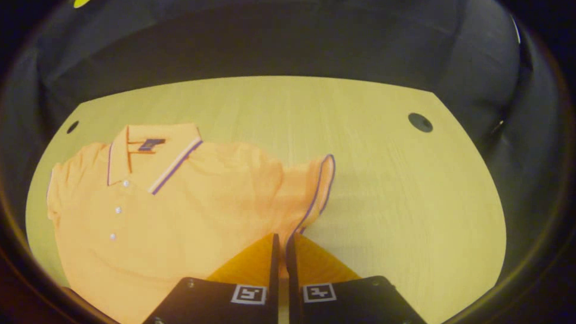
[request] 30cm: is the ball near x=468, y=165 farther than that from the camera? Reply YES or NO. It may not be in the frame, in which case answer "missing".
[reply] missing
[request] Which is at a greater distance from the camera, the striped collar near x=156, y=155 or point x=393, y=93? It may not be in the frame, in which case answer "missing".
[reply] Probably point x=393, y=93.
[request] depth from camera for point x=385, y=151
[reply] Approximately 22.7cm.
[request] Does point x=138, y=93 fall at a range of less than 70cm from the camera? Reply YES or NO.
[reply] YES
[request] Can you see the wooden table? Reply YES or NO.
[reply] YES
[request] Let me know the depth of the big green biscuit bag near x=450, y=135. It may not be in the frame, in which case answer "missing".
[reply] missing
[request] Find an orange polo shirt. Give the pixel, then the depth in cm. It may not be in the frame, in which case answer "missing".
[reply] x=180, y=213, 17.0cm
